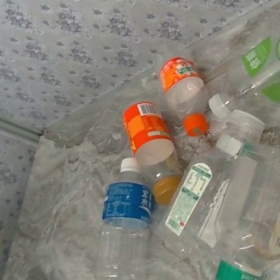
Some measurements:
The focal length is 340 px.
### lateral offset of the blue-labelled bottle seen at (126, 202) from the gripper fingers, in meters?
Looks like 0.042 meters to the left.

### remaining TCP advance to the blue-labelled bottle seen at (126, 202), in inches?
It's 10.4 inches.

